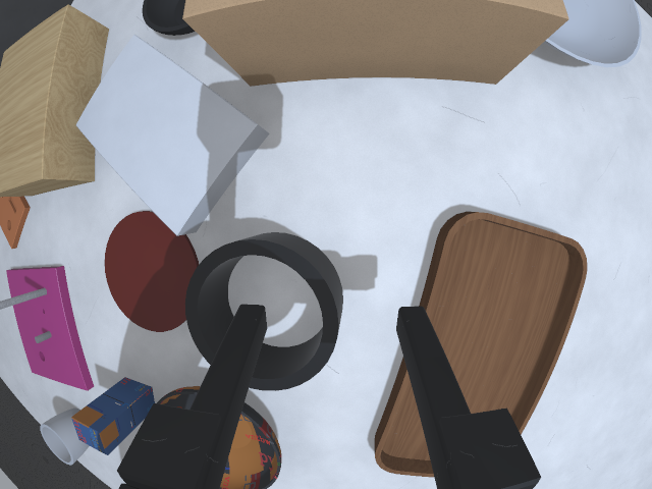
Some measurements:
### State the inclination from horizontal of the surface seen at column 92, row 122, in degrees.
0

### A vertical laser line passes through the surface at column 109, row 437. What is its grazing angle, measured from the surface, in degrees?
0

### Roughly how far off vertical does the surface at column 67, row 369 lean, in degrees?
90

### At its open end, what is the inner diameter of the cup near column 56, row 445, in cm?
5.0

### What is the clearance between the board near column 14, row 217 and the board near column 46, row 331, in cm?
2.4

